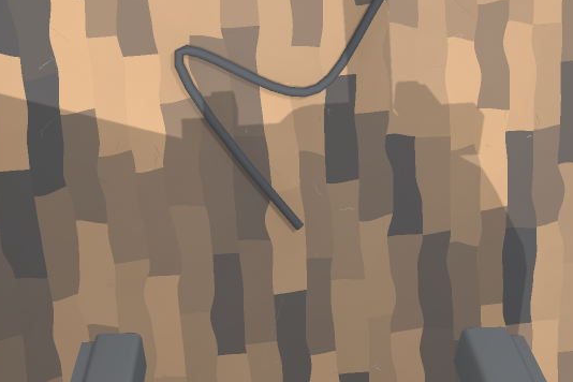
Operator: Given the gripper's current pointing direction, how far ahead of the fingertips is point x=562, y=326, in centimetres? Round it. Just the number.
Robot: 22
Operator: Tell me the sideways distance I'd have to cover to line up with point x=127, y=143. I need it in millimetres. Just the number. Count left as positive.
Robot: 90
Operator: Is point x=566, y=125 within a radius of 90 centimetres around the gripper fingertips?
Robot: Yes.
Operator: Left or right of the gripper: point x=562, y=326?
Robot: right
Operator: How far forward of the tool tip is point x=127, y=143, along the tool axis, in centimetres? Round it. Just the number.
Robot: 24
